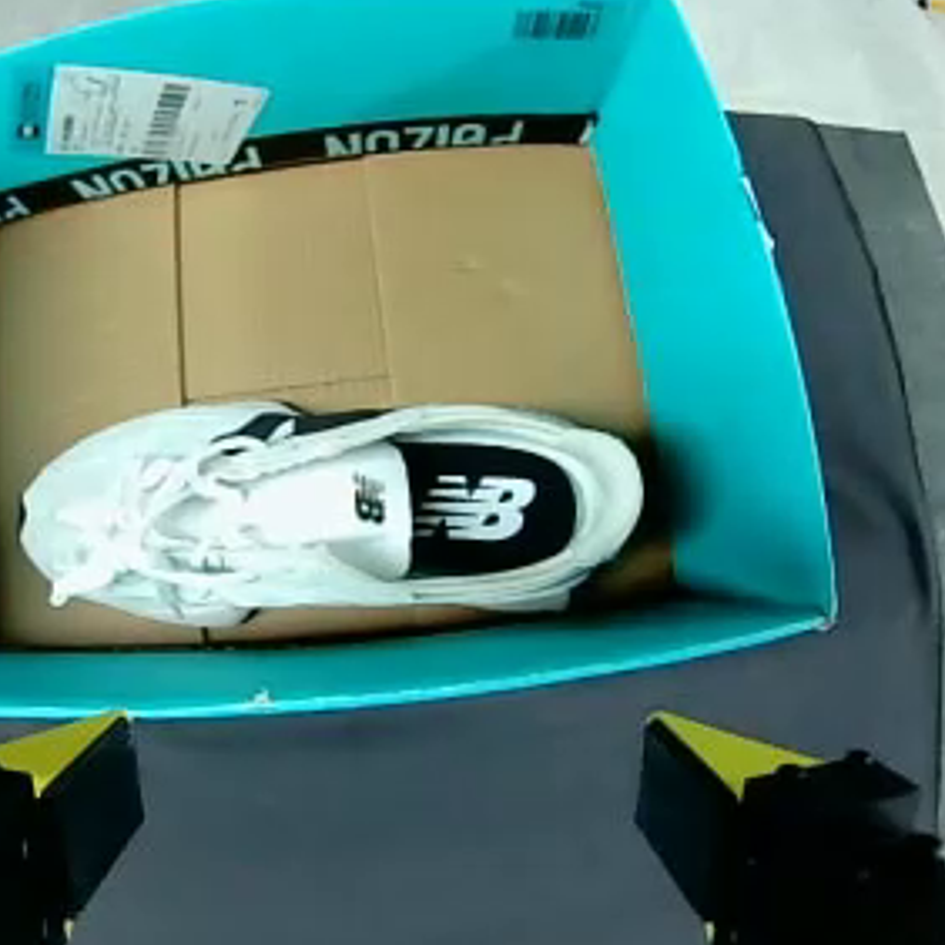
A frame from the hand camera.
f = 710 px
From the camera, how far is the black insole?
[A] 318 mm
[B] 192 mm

A

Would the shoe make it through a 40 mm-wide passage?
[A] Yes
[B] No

B

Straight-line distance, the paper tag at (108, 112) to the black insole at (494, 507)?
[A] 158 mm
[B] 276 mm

B

